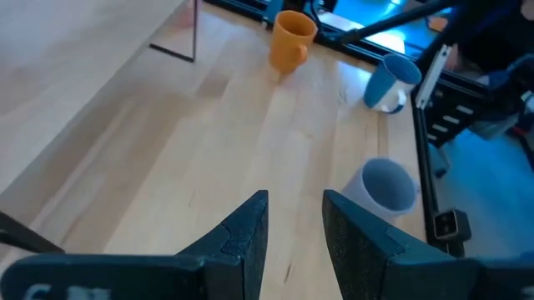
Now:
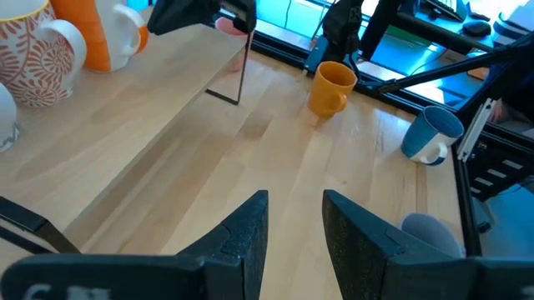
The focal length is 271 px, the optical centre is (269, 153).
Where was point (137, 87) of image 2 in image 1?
[66, 41]
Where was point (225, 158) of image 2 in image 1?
[184, 120]
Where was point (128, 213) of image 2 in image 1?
[80, 185]
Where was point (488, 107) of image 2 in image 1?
[444, 54]
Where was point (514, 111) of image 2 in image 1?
[467, 60]
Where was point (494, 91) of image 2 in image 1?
[449, 37]
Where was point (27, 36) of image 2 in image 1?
out of view
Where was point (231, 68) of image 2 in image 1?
[182, 23]
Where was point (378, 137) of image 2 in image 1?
[341, 89]
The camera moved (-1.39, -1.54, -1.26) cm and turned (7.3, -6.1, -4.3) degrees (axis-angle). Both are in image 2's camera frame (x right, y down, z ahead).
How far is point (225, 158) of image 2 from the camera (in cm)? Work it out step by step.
In image 1: (184, 120)
Lens distortion: small
Without the rotation = (184, 120) rotated by (-7.3, 6.1, 4.3) degrees = (217, 150)
Shift in x = 217 - 225 = -8 px, too small to triangulate
Estimated depth: about 50.3 cm
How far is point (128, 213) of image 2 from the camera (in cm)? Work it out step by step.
In image 1: (80, 185)
Lens distortion: small
Without the rotation = (80, 185) rotated by (-7.3, 6.1, 4.3) degrees = (114, 205)
Shift in x = 114 - 128 = -14 px
Pixels from centre = 114 - 269 = -155 px
Depth = (focal length * move right - pixels from centre * move ahead) / shift = (271 * (-1.39) - (-155) * (-1.26)) / (-14) = (-376.69 - 195.3) / (-14) = -571.99 / (-14) = 40.9 cm
